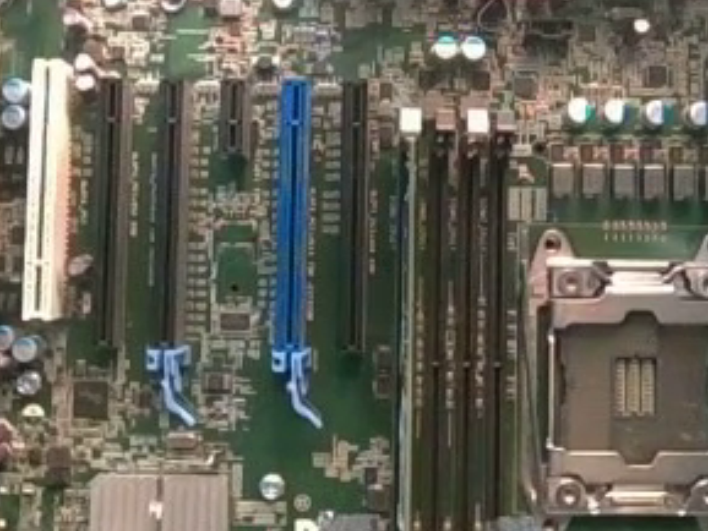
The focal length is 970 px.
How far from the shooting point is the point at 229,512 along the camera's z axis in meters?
0.33

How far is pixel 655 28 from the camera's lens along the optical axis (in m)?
0.33

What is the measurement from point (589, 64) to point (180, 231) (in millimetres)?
151

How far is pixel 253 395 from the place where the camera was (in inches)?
13.15

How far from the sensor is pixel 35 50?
0.33 m

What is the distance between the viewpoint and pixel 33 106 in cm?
31.9

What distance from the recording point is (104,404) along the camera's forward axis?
1.098 feet

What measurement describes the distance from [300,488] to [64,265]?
0.361ft

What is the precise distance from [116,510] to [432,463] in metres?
0.10

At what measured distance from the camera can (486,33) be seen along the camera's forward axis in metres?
0.33

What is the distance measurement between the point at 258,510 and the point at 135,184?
11.8 centimetres

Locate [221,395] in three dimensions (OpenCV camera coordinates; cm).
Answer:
(-4.5, 4.3, 33.4)

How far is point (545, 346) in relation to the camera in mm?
329

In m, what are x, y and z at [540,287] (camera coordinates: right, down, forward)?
(0.064, 0.007, 0.329)

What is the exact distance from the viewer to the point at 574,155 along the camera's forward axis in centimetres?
32.9

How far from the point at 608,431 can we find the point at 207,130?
17.1 centimetres

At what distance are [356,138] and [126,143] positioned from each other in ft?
0.26

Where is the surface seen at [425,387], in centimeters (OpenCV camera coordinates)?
(2.4, 4.1, 33.0)
